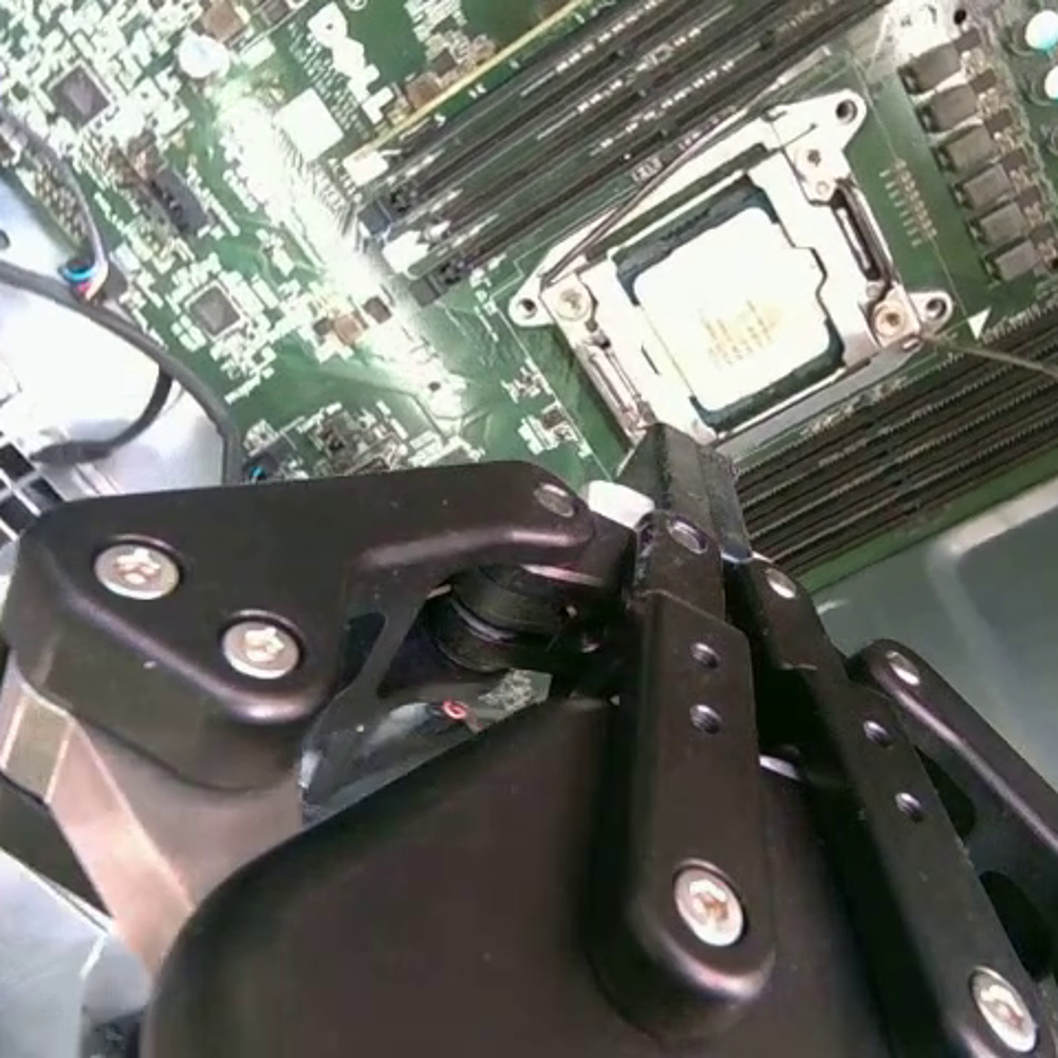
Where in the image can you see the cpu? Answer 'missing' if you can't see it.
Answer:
<739, 318>
